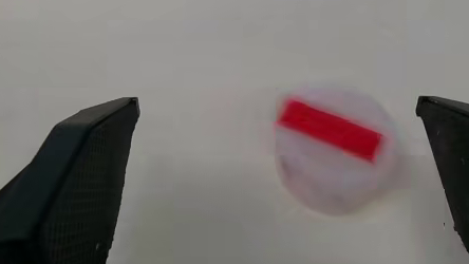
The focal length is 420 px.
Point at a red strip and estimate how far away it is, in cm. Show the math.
Pixel: (303, 118)
Opposite edges: (284, 110), (377, 148)
Apparent size = sqrt((377 - 284)^2 + (148 - 110)^2) = 100 px
Physical size ≈ 3.6 cm
Distance from the camera = focal length * physical size / apparent size = 420 * 3.6 / 100 = 15.1 cm
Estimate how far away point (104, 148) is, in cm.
7.8
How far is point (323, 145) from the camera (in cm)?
15.0
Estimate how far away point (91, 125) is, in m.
0.075
